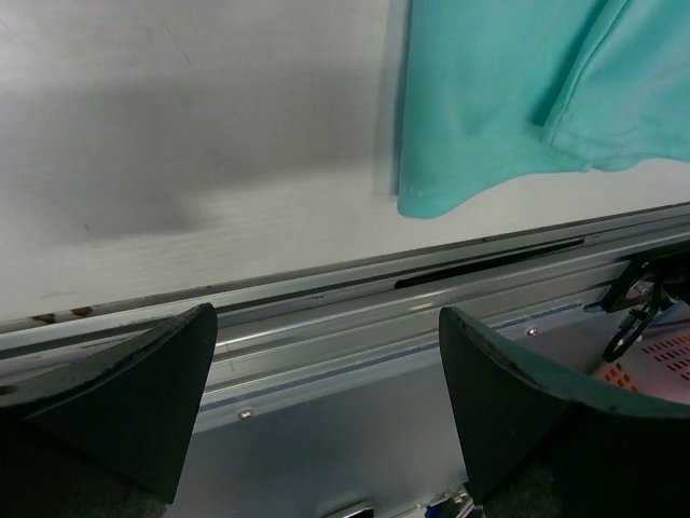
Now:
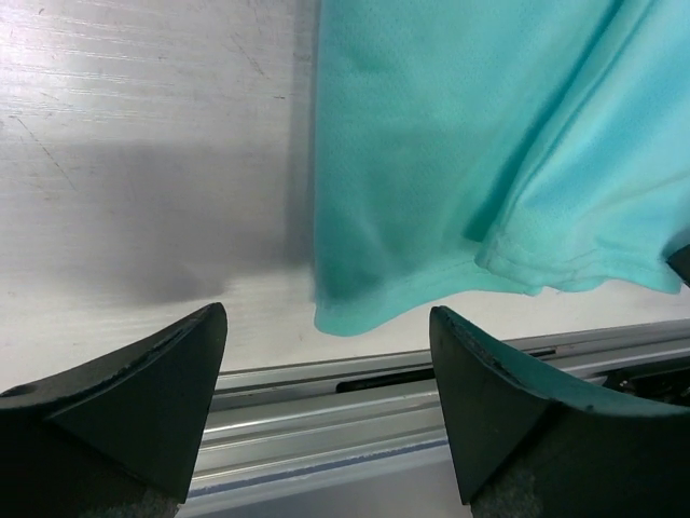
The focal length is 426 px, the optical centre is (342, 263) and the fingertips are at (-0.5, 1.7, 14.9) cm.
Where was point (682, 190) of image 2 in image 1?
out of view
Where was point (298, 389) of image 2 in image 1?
[360, 288]
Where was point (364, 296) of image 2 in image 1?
[444, 181]
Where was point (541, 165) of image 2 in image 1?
[604, 41]
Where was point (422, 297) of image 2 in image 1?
[490, 180]
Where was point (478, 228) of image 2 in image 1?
[539, 111]
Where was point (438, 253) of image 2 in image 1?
[505, 137]
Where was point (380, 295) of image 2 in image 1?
[456, 180]
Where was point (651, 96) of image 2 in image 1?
out of view
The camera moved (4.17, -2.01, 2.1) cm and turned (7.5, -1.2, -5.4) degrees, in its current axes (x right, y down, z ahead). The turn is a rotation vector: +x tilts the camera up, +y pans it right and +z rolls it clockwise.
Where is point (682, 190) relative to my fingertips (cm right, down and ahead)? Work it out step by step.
Match in image 1: out of view, so can't triangulate
Depth by eye ≈ 18.9 cm
Right of the camera ≈ 15.4 cm
Down from the camera ≈ -3.3 cm
From the fingertips = (right, down, depth) - fingertips = (15.4, -3.3, 18.9) - (-0.5, 1.7, 14.9) = (15.9, -5.0, 4.0) cm
Between the fingers? no
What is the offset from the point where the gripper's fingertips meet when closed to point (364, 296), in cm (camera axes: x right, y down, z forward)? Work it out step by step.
Match in image 1: (444, 181)
Lens distortion: small
Corrected for the turn = (444, 181) rotated by (-7.5, 1.2, 5.4) degrees = (456, 248)
Shift in x = 456 - 364 = 92 px
Pixels from centre = 456 - 342 = 114 px
Depth = (focal length × move right - pixels from centre × move ahead) / shift = (426 × 4.17 - 114 × 2.1) / 92 = (1776.42 - 239.4) / 92 = 1537.02 / 92 = 16.7 cm
Right of the camera = (x - centre x) × depth / focal length = (364 - 342) × 16.7 / 426 = 0.9 cm
Down from the camera = (y - centre y) × depth / focal length = (296 - 263) × 16.7 / 426 = 1.3 cm
From the fingertips = (right, down, depth) - fingertips = (0.9, 1.3, 16.7) - (-0.5, 1.7, 14.9) = (1.4, -0.4, 1.8) cm
Between the fingers? maybe
